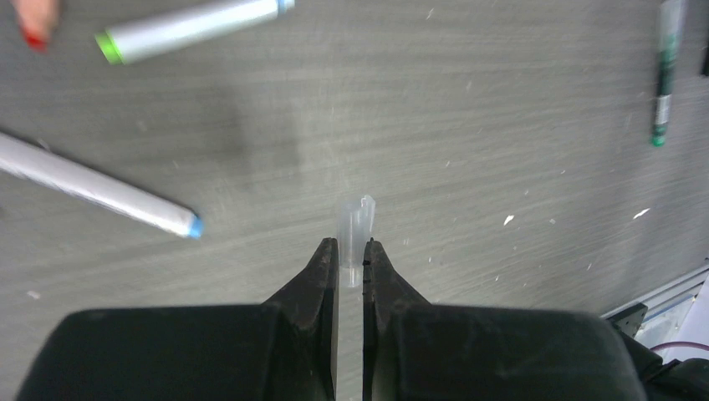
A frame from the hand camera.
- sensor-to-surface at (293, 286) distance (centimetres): 9.2
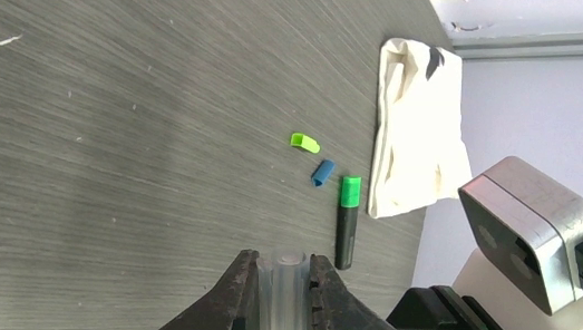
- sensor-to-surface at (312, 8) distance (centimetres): 45.7
